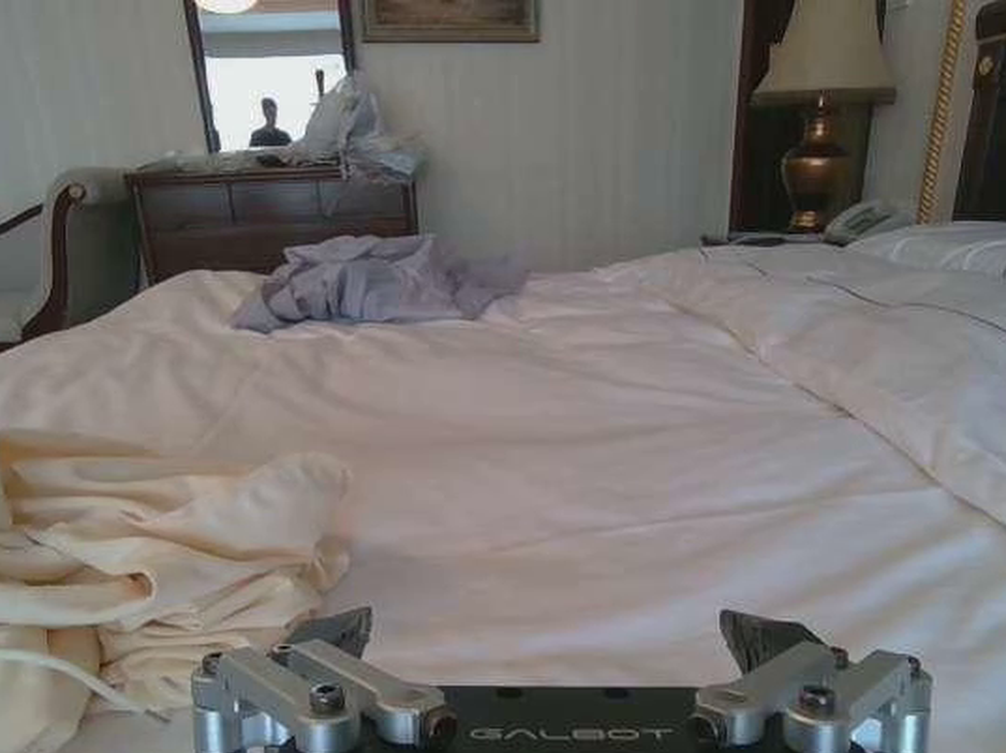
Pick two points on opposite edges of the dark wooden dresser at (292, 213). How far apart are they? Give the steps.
Real size ~ 111.8 cm
Opposite edges: (141, 227), (414, 203)
Apparent size = sqrt((414 - 141)**2 + (227 - 203)**2) = 274 px
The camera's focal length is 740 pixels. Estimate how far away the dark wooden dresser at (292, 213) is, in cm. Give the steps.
Distance from the camera = focal length * real size / apparent size = 740 * 111.8 / 274 = 301.9 cm
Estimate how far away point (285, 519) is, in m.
0.410
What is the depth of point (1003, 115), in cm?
183.8
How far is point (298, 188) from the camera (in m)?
3.004
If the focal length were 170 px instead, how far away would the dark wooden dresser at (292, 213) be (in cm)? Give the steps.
Distance from the camera = focal length * real size / apparent size = 170 * 111.8 / 274 = 69.4 cm
